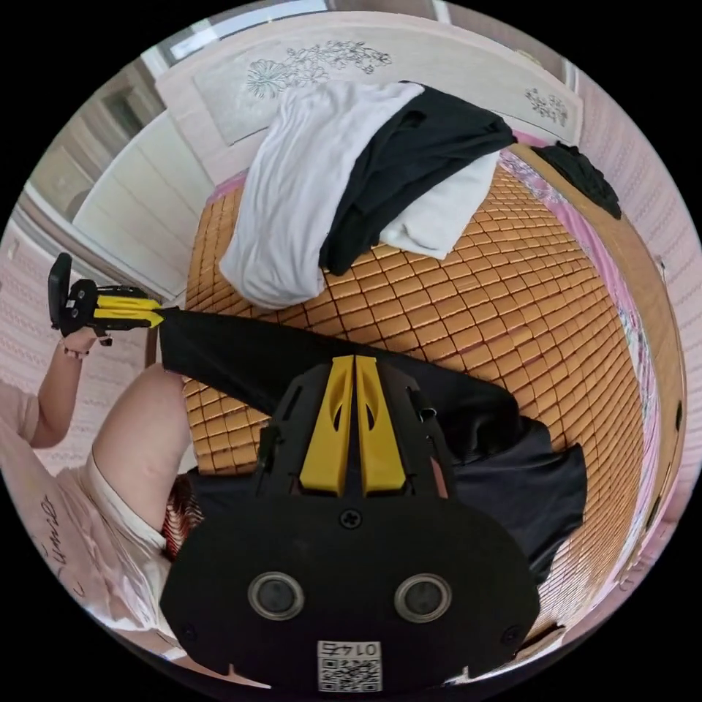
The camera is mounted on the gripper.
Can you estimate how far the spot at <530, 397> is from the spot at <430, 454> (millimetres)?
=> approx. 243 mm
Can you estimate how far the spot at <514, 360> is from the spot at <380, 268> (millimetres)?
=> approx. 218 mm
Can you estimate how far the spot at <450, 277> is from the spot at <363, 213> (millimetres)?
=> approx. 145 mm
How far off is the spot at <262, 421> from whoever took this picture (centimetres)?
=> approx. 24.2 cm
